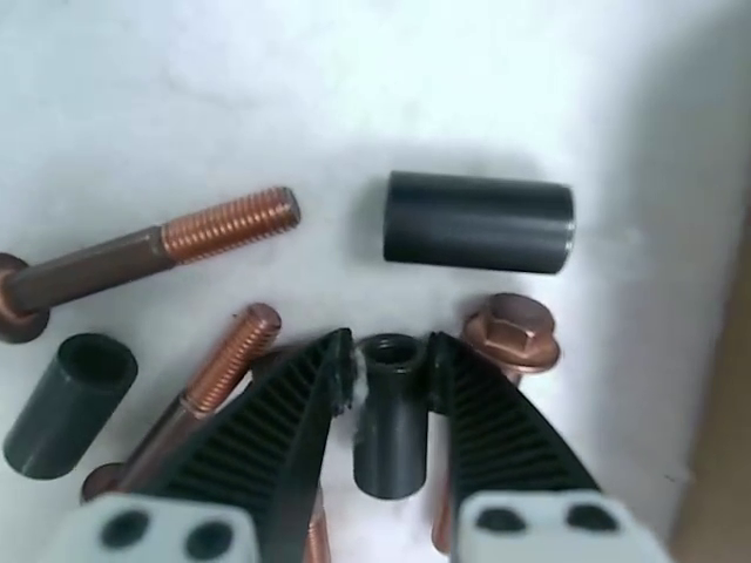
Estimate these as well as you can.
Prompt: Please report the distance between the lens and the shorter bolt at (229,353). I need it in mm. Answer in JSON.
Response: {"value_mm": 127}

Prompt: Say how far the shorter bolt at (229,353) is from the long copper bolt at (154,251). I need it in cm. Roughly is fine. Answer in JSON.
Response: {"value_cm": 3}

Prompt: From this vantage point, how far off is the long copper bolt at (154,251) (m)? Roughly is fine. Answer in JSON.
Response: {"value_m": 0.11}

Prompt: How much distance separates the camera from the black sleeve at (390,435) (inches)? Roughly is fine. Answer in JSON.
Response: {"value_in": 5}

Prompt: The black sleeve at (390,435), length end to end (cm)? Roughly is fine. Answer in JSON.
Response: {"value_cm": 4}

